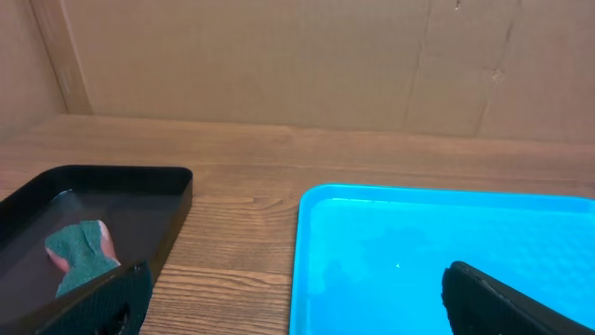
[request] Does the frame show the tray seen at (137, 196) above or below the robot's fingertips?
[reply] Above.
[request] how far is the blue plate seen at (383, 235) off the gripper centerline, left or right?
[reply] Right: 9.7 cm.
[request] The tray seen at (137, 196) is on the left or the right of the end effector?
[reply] Left.
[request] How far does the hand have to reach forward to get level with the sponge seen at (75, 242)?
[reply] 15.1 cm.
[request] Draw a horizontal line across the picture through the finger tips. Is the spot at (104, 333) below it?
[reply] Yes.
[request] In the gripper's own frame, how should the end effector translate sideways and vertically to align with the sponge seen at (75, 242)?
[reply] Left: 21.0 cm, down: 11.4 cm.
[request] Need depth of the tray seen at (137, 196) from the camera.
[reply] 38.7 cm.
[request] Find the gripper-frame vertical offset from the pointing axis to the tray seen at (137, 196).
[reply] Down: 13.1 cm.
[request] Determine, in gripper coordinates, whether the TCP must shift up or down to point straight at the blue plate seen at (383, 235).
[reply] Down.
